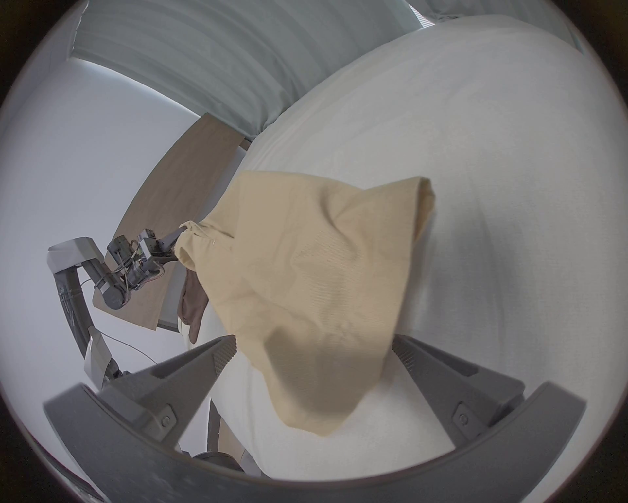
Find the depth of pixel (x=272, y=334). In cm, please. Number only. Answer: 12.2
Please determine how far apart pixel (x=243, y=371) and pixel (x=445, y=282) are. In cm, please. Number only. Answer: 27.0
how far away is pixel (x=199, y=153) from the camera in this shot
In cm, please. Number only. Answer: 92.4
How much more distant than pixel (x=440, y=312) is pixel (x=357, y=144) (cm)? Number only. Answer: 13.1
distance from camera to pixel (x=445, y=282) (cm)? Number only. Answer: 9.5
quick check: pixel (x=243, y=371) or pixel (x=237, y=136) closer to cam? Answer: pixel (x=243, y=371)
